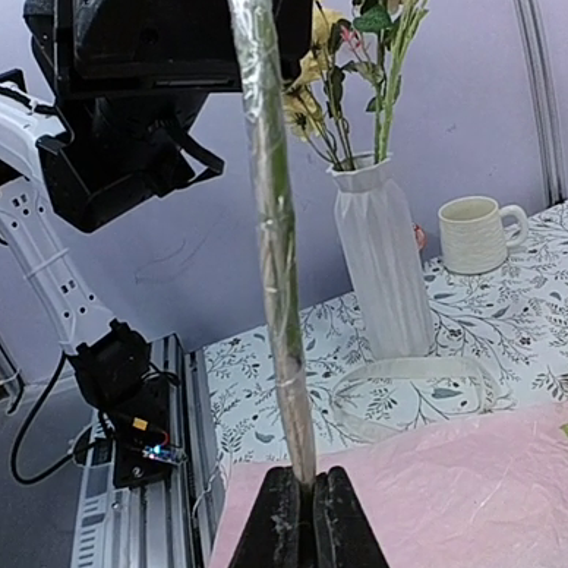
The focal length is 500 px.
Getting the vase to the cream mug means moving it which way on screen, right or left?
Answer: right
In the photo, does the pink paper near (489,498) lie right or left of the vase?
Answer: right
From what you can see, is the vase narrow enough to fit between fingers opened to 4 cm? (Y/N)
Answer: N
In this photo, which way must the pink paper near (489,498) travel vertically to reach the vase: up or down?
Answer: up
